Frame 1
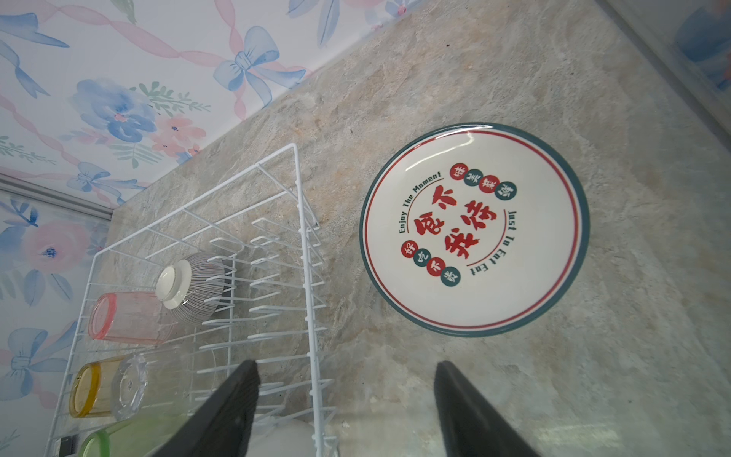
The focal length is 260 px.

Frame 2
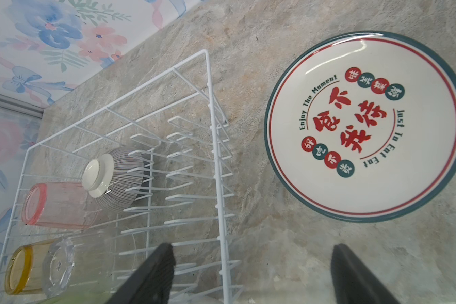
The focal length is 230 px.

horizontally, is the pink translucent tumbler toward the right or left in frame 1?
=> left
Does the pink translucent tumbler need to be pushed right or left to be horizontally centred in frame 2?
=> right
